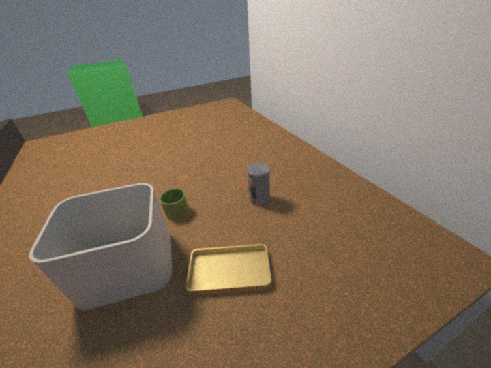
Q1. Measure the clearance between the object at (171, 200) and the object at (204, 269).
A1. approx. 150 millimetres

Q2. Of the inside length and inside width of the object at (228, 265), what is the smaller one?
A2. approx. 104 millimetres

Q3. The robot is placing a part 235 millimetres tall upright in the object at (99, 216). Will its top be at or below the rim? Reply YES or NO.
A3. NO

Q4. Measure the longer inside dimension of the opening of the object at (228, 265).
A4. approx. 181 millimetres

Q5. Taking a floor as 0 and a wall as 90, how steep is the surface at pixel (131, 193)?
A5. approx. 90 deg

